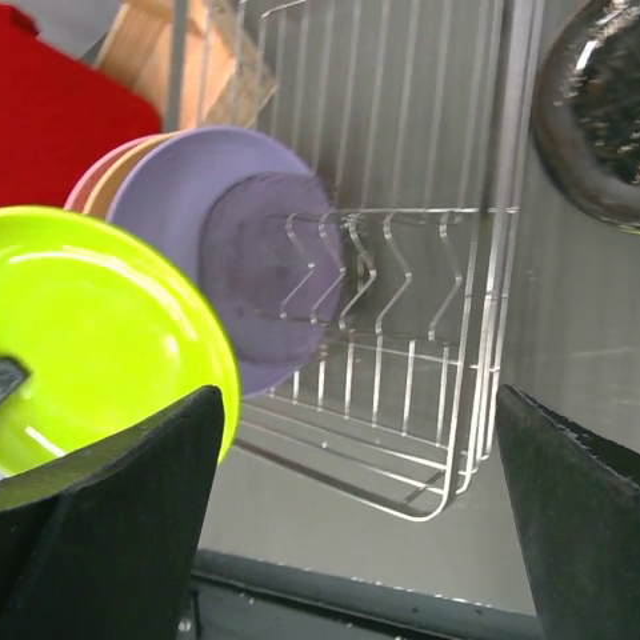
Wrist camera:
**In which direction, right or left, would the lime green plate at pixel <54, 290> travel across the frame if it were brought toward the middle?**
right

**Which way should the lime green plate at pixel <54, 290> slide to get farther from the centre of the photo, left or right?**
left

